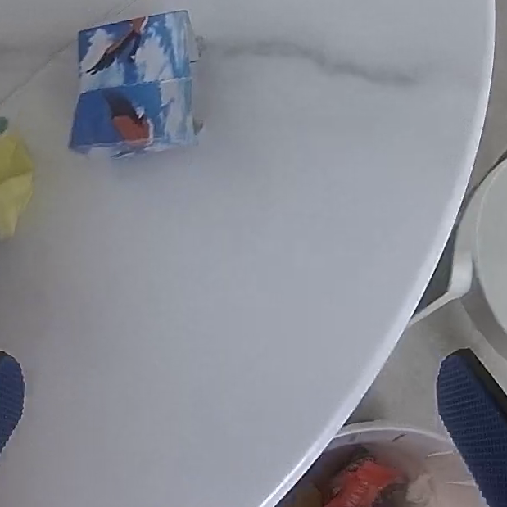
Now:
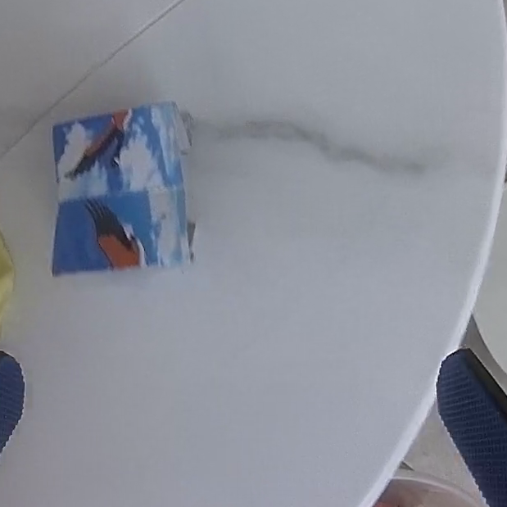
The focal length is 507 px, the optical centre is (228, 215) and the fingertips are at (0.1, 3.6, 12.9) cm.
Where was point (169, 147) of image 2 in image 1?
[180, 46]
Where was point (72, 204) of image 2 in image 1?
[91, 94]
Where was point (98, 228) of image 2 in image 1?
[113, 111]
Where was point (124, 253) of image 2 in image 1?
[135, 129]
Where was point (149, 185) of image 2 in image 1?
[161, 77]
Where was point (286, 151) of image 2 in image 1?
[287, 66]
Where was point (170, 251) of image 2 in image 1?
[176, 127]
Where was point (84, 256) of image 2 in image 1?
[99, 133]
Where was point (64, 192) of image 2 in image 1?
[84, 85]
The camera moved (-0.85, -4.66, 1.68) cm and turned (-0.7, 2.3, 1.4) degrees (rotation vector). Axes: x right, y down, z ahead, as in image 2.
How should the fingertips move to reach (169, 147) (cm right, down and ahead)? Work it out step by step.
In image 1: (180, 46)
Lens distortion: too large to triangulate
Depth ≈ 17.8 cm
Right of the camera = (x - centre x) · depth / focal length = (169 - 228) · 17.8 / 507 = -2.1 cm
Down from the camera = (y - centre y) · depth / focal length = (147 - 215) · 17.8 / 507 = -2.4 cm
From the fingertips = (right, down, depth) - fingertips = (-2.1, -2.4, 17.8) - (0.1, 3.6, 12.9) = (-2.2, -6.0, 4.9) cm
Between the fingers? no
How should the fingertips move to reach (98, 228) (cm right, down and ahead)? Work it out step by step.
In image 1: (113, 111)
Lens distortion: small
Corrected for the turn = (113, 111) rotated by (0.7, -2.3, -1.4) degrees = (88, 107)
Parallax in y = 107 - 228 = -121 px
Pixels from centre = 107 - 215 = -108 px
Depth = (focal length · move down - pixels from centre · move ahead) / parallax = (507 · (-4.66) - (-108) · 1.68) / (-121) = (-2362.62 - (-181.44)) / (-121) = -2181.18 / (-121) = 18.0 cm
Right of the camera = (x - centre x) · depth / focal length = (98 - 228) · 18.0 / 507 = -4.6 cm
Down from the camera = (y - centre y) · depth / focal length = (228 - 215) · 18.0 / 507 = 0.5 cm
From the fingertips = (right, down, depth) - fingertips = (-4.6, 0.5, 18.0) - (0.1, 3.6, 12.9) = (-4.7, -3.1, 5.1) cm
Between the fingers? no
